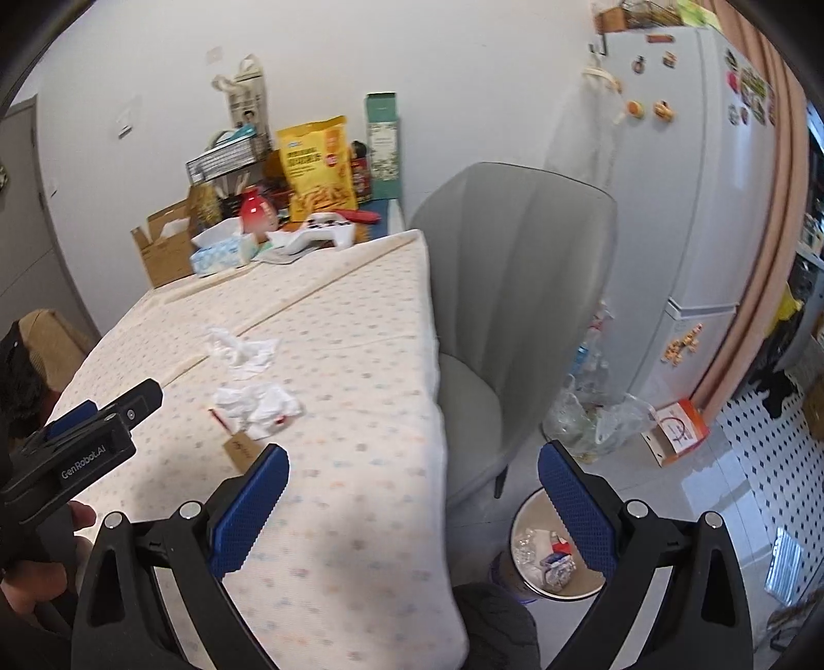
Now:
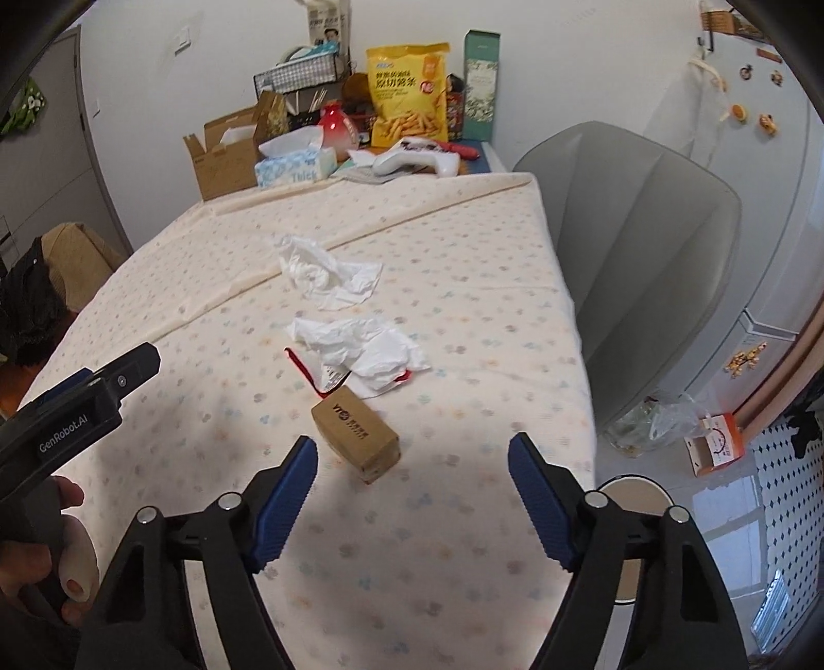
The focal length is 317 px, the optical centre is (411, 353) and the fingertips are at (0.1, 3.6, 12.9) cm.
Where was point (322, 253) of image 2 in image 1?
[232, 339]
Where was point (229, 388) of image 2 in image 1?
[180, 441]
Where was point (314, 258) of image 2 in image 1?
[228, 343]
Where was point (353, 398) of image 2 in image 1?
[246, 437]
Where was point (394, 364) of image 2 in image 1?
[272, 412]
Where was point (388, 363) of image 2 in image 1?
[267, 412]
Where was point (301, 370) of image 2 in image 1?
[221, 423]
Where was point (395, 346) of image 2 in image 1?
[275, 400]
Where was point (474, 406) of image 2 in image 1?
[332, 436]
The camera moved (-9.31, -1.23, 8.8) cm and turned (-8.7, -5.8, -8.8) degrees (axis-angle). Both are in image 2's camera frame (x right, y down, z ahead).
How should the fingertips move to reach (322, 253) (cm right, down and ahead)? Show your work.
Same point in image 1: (232, 339)
Lens distortion: too large to triangulate
Estimated depth ≈ 26.0 cm
Right of the camera ≈ -7.8 cm
Down from the camera ≈ -8.8 cm
From the fingertips = (right, down, depth) - fingertips = (-7.8, -8.8, 26.0) - (0.1, 3.6, 12.9) = (-7.9, -12.4, 13.1) cm
Is that point where the fingertips would close? no
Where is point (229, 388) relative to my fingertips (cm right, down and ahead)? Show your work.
Same point in image 1: (180, 441)
Lens distortion: too large to triangulate
Estimated depth ≈ 21.8 cm
Right of the camera ≈ -14.2 cm
Down from the camera ≈ 2.8 cm
From the fingertips = (right, down, depth) - fingertips = (-14.2, 2.8, 21.8) - (0.1, 3.6, 12.9) = (-14.3, -0.8, 8.9) cm
Is that point where the fingertips would close? no
